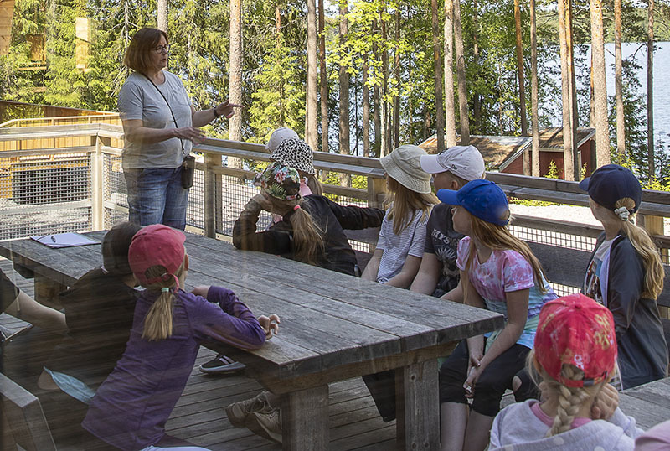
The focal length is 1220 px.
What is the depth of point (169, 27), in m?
2.905
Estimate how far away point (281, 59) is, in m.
3.188
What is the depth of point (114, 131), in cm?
297.6
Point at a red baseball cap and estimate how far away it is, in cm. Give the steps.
Position in the image: (576, 339)
Opposite edges: (556, 299), (597, 382)
Apparent span = sqrt((597 - 556)^2 + (382 - 299)^2) = 93 px
Physical span: about 22.2 cm
Distance from the camera = focal length * physical span / apparent span = 1220 * 22.2 / 93 = 291.2 cm
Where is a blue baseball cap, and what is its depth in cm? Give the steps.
Position in the image: (480, 200)
Opposite edges: (438, 189), (508, 209)
Apparent span = sqrt((508 - 438)^2 + (209 - 189)^2) = 73 px
Physical span: about 24.8 cm
Distance from the camera = focal length * physical span / apparent span = 1220 * 24.8 / 73 = 414.5 cm
